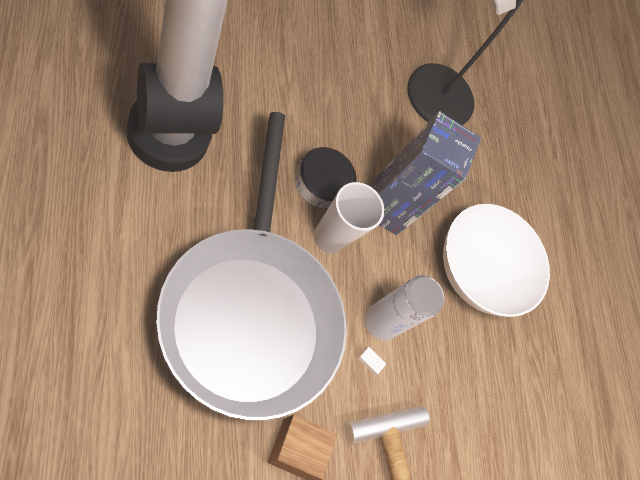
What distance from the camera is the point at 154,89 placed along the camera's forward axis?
2.659 feet

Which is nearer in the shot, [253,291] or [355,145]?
[253,291]

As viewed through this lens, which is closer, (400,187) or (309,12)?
(400,187)

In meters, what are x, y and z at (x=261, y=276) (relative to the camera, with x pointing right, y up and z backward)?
(-0.078, -0.048, -0.916)

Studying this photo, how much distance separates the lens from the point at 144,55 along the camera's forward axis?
0.981 meters

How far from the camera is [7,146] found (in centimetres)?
86.6

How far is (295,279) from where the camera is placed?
3.043 feet

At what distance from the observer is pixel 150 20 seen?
1.005 meters

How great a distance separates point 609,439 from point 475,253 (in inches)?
13.17

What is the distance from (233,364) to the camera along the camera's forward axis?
2.825 ft

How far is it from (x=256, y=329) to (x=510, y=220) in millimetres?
422

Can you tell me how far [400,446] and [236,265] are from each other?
31.3 centimetres

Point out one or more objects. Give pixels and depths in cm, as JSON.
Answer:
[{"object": "block", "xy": [372, 361], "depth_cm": 92.0}]

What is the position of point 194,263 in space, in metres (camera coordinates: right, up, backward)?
(-0.158, -0.030, -0.869)

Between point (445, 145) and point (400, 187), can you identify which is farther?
point (400, 187)

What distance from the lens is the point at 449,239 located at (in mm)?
1012

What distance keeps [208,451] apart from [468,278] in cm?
45.5

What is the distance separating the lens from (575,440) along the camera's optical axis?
996mm
